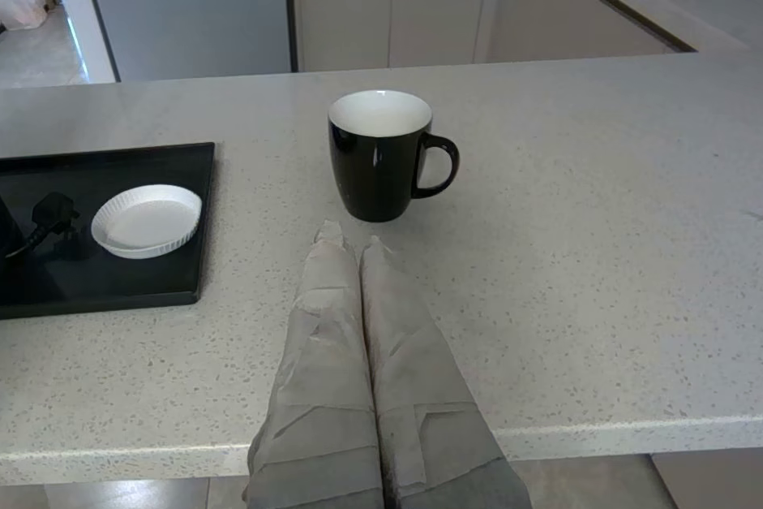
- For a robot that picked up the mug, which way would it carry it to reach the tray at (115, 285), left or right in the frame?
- left
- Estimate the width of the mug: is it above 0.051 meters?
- yes
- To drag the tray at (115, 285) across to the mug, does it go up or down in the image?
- up
